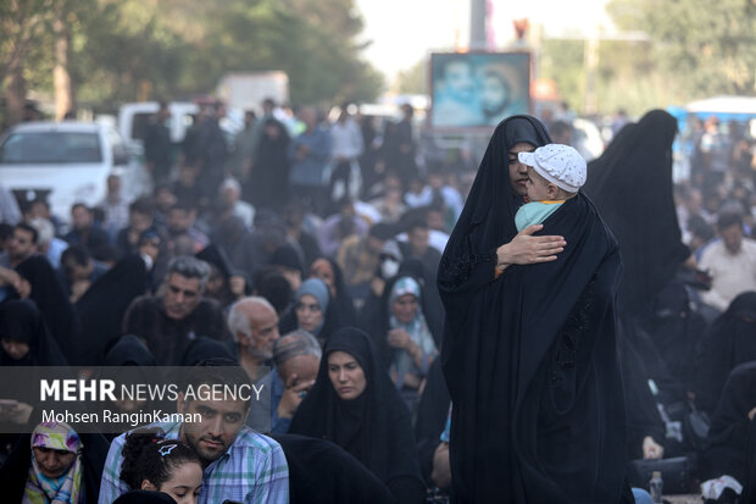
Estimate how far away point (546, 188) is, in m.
3.916
